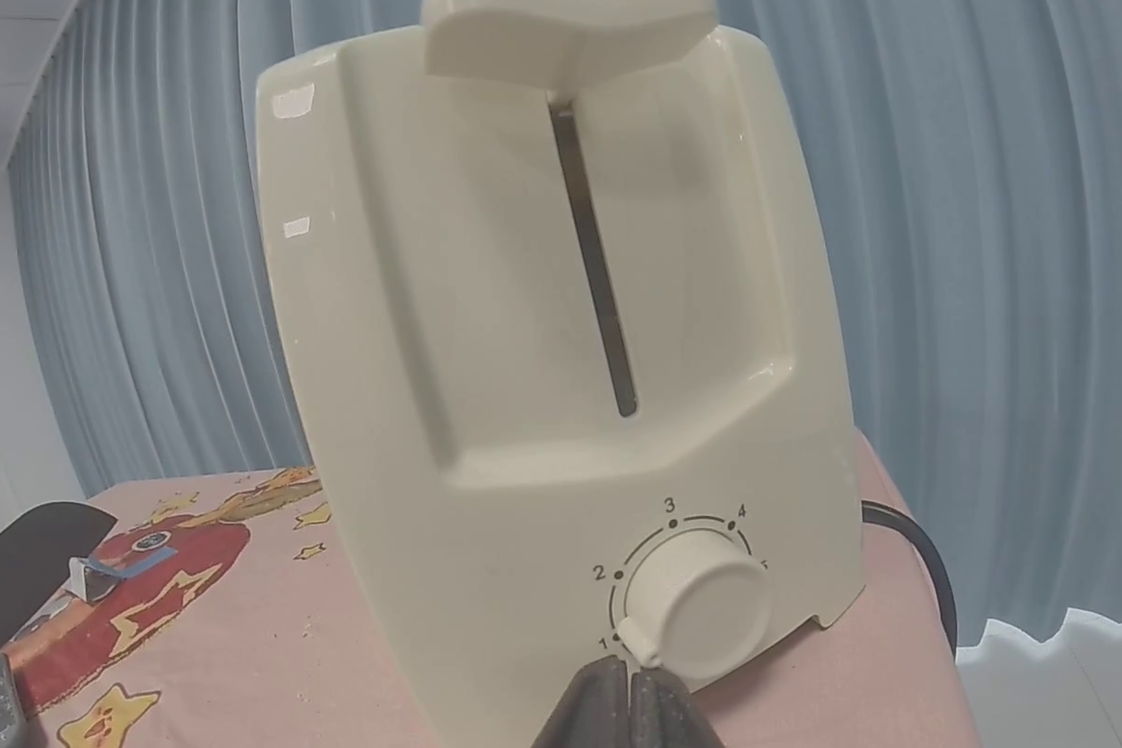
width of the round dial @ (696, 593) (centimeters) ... 3.0
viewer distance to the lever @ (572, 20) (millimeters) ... 55
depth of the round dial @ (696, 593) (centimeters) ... 8.5
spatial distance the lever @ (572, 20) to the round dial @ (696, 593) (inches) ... 3.7
